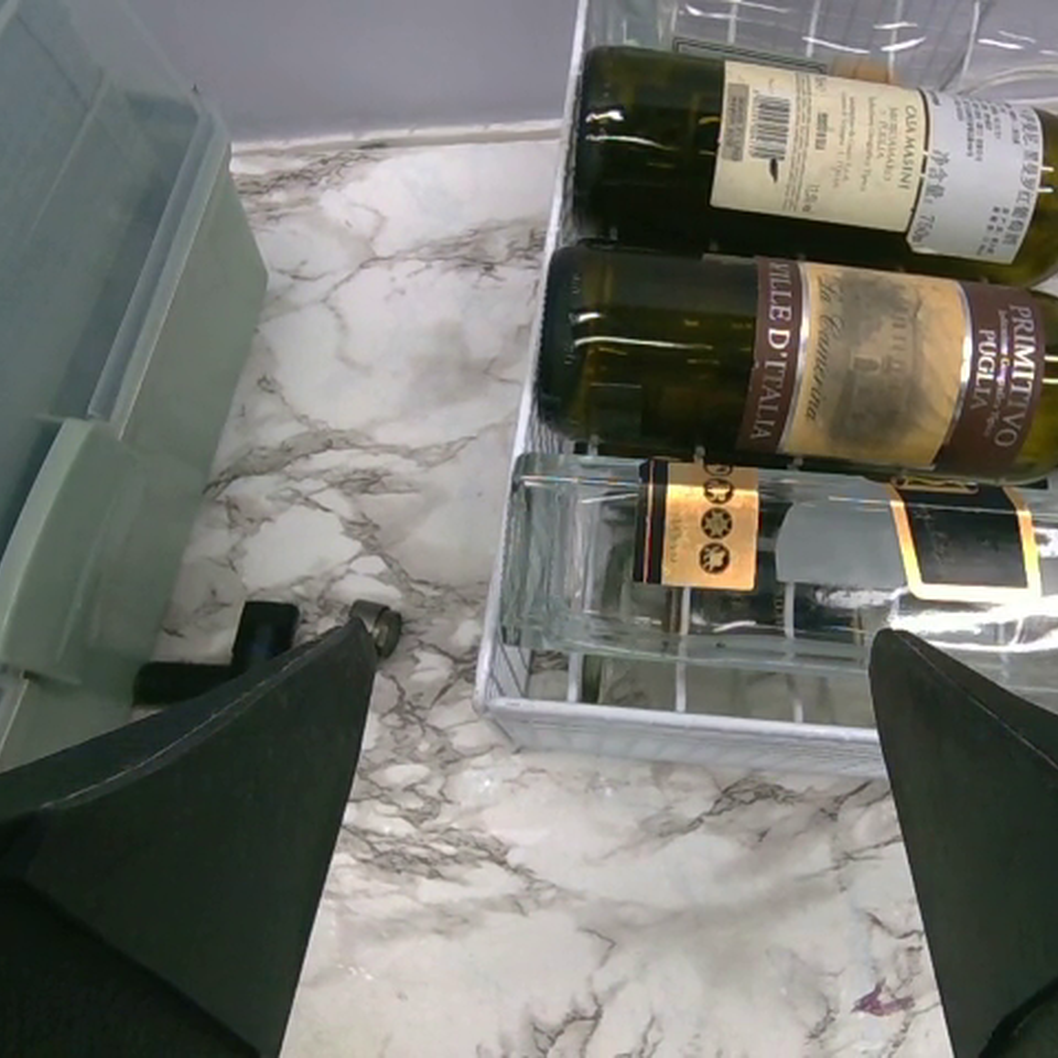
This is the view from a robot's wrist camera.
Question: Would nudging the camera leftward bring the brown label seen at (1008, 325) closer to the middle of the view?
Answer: No.

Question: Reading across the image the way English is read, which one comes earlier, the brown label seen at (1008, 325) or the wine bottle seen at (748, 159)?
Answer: The wine bottle.

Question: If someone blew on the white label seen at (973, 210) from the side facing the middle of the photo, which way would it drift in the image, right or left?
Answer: Right.

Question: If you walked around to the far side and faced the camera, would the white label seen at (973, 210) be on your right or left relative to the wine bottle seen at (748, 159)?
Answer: Left.

